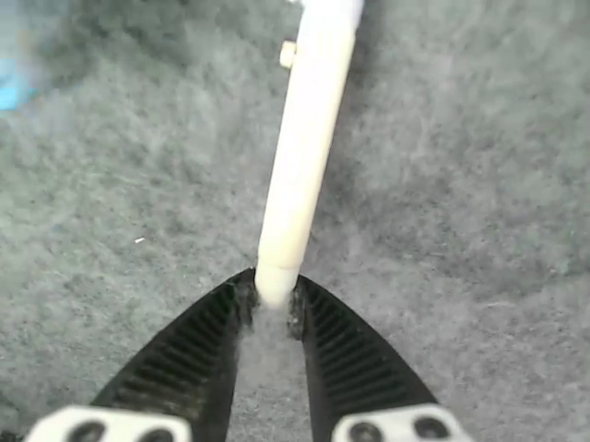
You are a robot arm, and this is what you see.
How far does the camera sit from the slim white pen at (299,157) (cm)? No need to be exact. 10 centimetres
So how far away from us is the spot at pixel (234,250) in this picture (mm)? 137 millimetres
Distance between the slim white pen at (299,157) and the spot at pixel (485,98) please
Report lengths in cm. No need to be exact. 5 centimetres
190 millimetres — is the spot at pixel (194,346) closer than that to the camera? yep
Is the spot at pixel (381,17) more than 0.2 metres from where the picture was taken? nope
